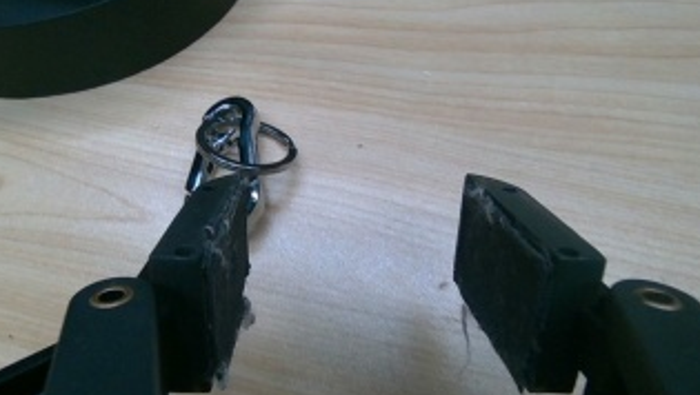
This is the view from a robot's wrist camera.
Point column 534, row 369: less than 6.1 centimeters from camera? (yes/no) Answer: no
